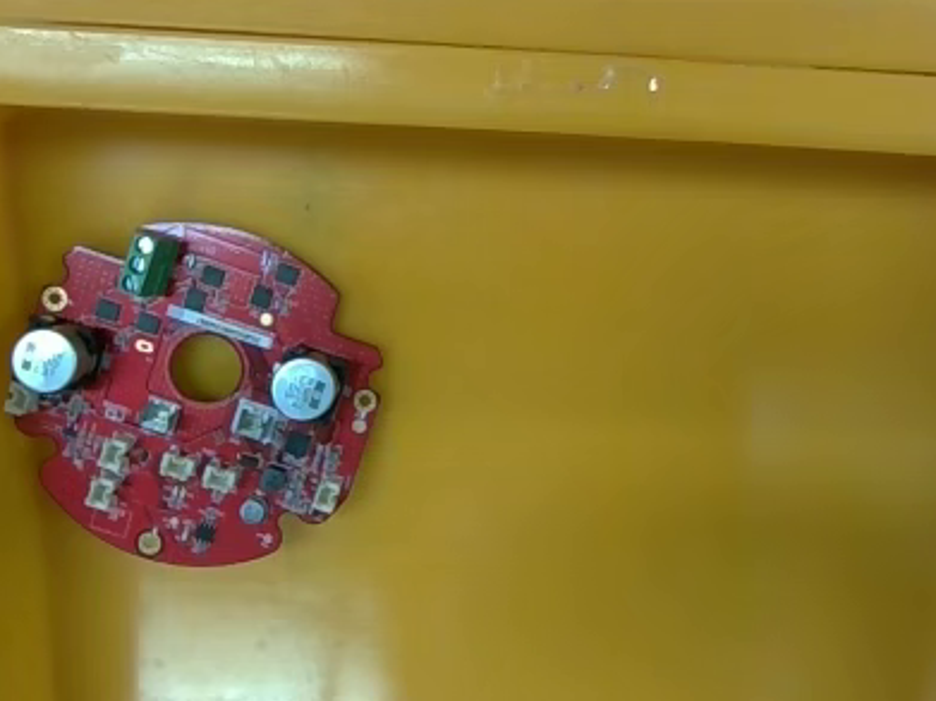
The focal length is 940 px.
Query: For someone facing the lens head-on, which arm, left or right, would have to reach across their body to touch the circuit board at (128, 455)?
Result: left
Query: If the robot turns its camera a little to the right, does the green connector at (152, 264) move toward the middle of the view?
Result: no
Query: To set a cup down as far from the circuit board at (128, 455) as possible, which side of the image should it go on, right or left?
Result: right
Query: Would swinging the camera left bring the green connector at (152, 264) closer to the middle of the image?
Result: yes
